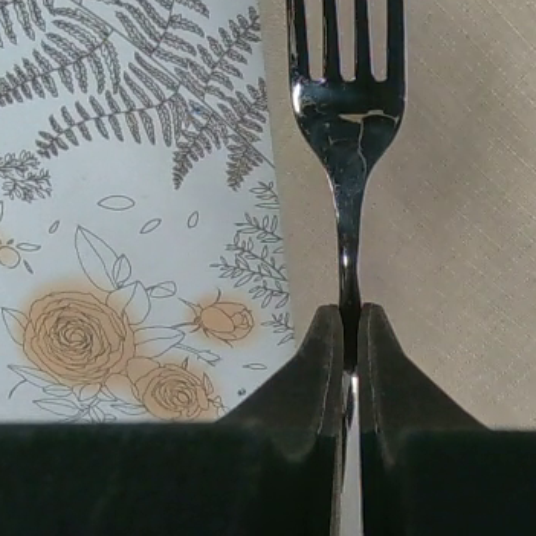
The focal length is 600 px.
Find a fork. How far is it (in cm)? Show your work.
Pixel: (350, 118)
Edges: (296, 120), (402, 116)
Size in pixels = sqrt((402 - 296)**2 + (120 - 116)**2) = 106 px
True size ~ 2.3 cm
Depth = focal length * true size / size in pixels = 600 * 2.3 / 106 = 13.0 cm
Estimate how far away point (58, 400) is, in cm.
23.2
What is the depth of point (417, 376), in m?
0.10
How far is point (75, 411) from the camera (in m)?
0.23
